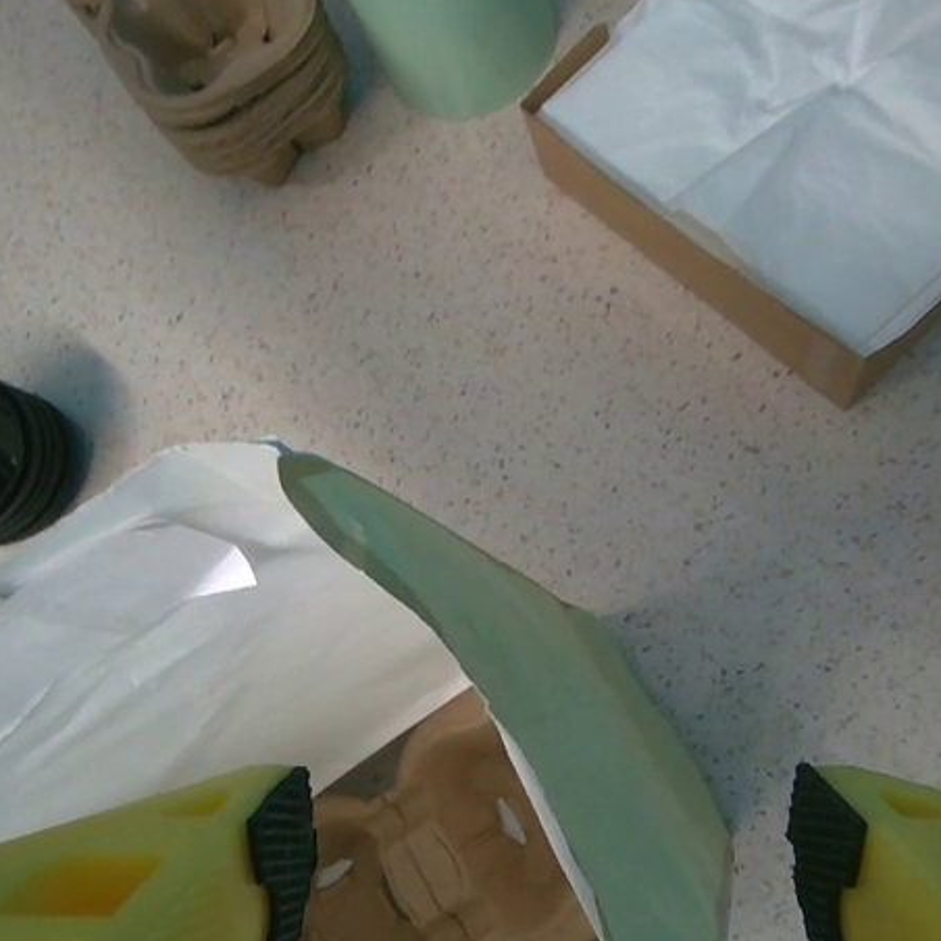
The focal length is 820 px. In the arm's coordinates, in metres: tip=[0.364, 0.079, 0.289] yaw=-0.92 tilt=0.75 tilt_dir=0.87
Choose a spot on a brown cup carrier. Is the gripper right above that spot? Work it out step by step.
Brown cup carrier: at (413, 865)
Where the gripper would land: (661, 731)
Gap right in the picture ≈ -0.101 m
Gap up in the picture ≈ -0.051 m
Picture right, in the arm's axes = (cos(yaw), sin(yaw)) = (cos(-0.92), sin(-0.92)) = (0.606, -0.796)
Picture up, in the arm's axes = (-sin(yaw), cos(yaw)) = (0.796, 0.606)
Move = gap right × picture right + gap up × picture up = -0.101 × (0.606, -0.796) + (-0.051) × (0.796, 0.606) = (-0.102, 0.049) m
Target = tip + move = (0.364, 0.079) + (-0.102, 0.049) = (0.262, 0.128) m
Length of the move = √((-0.102)² + 0.049²) = 0.113 m
Lined up (within 0.02 m)? 0.113 ≥ 0.02, so no
